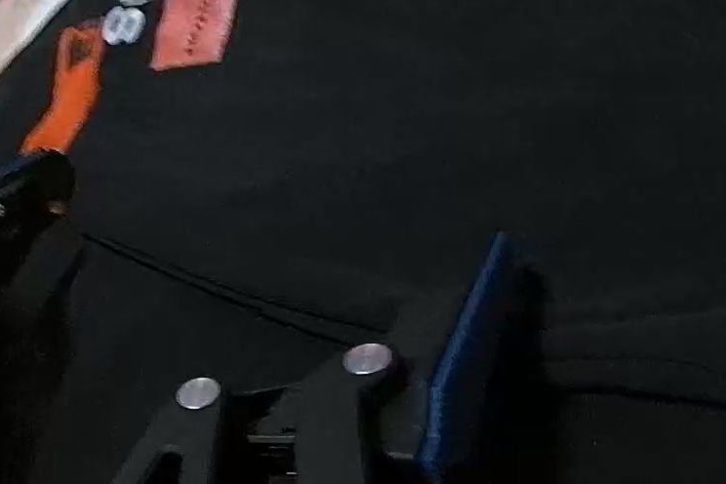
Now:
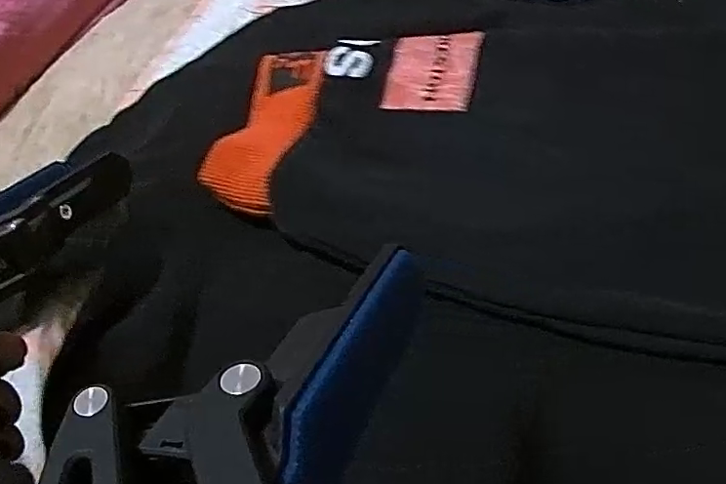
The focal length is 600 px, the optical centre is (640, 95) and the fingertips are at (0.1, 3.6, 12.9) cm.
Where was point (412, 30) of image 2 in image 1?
out of view
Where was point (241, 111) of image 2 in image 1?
[46, 94]
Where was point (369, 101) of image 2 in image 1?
[140, 65]
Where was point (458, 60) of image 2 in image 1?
[219, 2]
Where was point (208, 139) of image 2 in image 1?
[23, 128]
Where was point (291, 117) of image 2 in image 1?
[80, 93]
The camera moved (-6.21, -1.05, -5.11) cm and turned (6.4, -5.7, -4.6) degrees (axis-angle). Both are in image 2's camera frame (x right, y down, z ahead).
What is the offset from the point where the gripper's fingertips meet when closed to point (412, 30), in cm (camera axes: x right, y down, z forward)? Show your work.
Match in image 1: out of view, so can't triangulate
Estimated depth ≈ 28.3 cm
Right of the camera ≈ -11.4 cm
Down from the camera ≈ -3.2 cm
From the fingertips = (right, down, depth) - fingertips = (-11.4, -3.2, 28.3) - (0.1, 3.6, 12.9) = (-11.5, -6.8, 15.4) cm
Is that point where the fingertips would close? no
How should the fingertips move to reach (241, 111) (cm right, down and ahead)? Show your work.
Match in image 1: (46, 94)
Lens distortion: too large to triangulate
Estimated depth ≈ 26.1 cm
Right of the camera ≈ -20.7 cm
Down from the camera ≈ 0.9 cm
From the fingertips = (right, down, depth) - fingertips = (-20.7, 0.9, 26.1) - (0.1, 3.6, 12.9) = (-20.8, -2.7, 13.2) cm
Is that point where the fingertips would close? no
